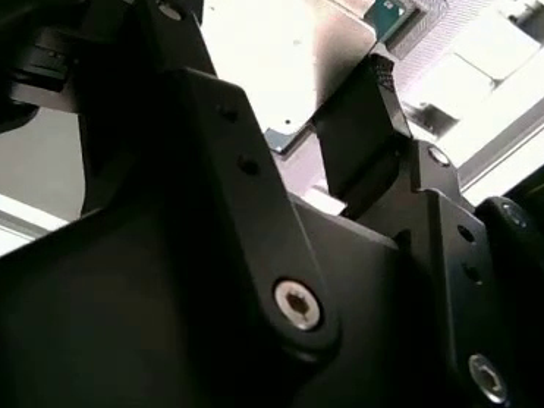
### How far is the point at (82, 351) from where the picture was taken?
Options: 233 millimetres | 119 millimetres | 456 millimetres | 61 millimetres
61 millimetres

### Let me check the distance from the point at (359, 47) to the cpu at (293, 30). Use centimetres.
1.9 centimetres

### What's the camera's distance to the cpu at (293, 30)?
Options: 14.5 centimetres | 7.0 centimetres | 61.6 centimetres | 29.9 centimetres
14.5 centimetres

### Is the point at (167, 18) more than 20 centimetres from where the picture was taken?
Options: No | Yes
No

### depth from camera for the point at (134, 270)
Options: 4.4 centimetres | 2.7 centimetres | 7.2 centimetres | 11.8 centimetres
7.2 centimetres

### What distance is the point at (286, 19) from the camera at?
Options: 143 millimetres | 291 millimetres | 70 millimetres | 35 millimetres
143 millimetres

